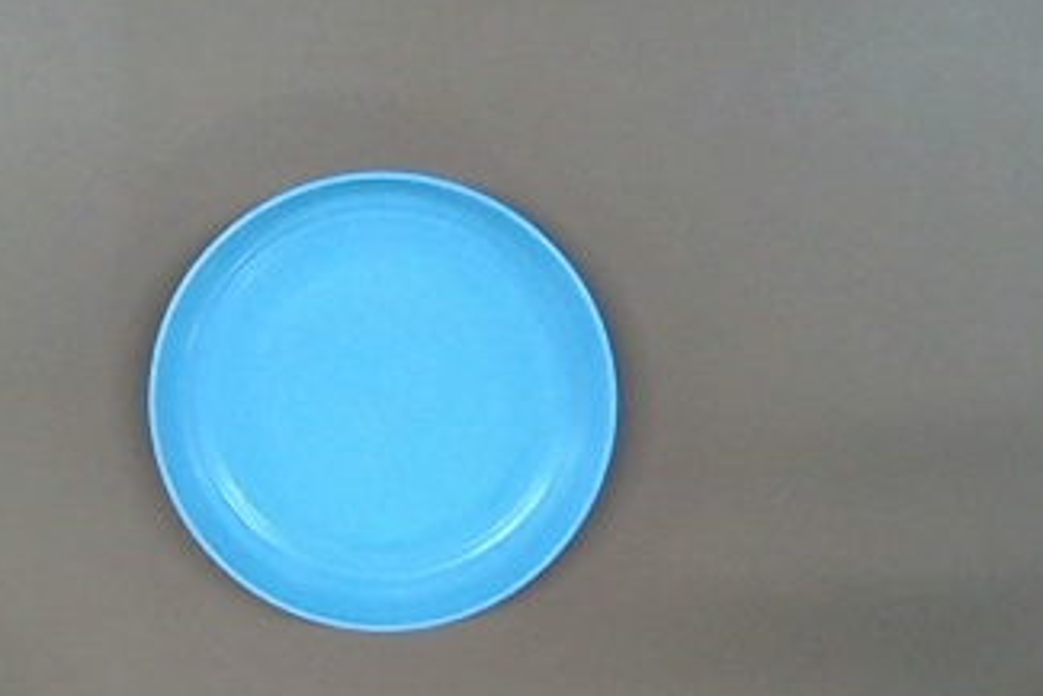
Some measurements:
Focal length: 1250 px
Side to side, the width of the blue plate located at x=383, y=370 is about 198 millimetres.
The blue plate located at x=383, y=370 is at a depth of 540 millimetres.
